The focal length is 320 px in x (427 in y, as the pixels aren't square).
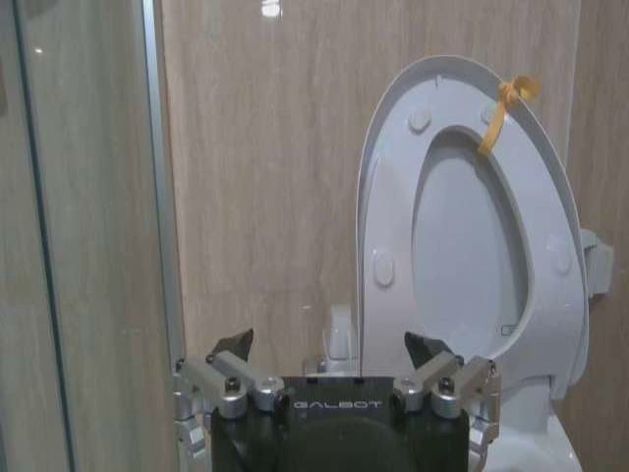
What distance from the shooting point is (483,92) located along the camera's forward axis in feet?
1.877

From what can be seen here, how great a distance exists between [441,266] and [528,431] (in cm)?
23.2

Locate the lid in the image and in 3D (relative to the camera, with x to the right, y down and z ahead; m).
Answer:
[462,247], at (0.272, 0.007, 0.584)

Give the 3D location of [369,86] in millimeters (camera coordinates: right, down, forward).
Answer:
(137, -301, 812)

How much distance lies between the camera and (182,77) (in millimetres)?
773

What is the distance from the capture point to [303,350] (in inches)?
32.77

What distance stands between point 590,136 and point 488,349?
0.601 m

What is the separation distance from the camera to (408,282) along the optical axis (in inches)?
19.95

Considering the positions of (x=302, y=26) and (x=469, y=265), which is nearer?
(x=469, y=265)

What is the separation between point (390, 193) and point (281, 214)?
354 millimetres

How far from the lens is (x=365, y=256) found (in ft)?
1.657

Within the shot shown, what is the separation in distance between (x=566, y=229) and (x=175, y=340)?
2.763 ft

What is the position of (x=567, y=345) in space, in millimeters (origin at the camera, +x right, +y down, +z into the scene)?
(411, 126, 509)

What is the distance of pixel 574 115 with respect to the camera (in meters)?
0.829

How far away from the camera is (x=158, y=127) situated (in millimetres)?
729

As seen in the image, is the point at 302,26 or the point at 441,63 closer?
the point at 441,63

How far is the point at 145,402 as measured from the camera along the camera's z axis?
0.706m
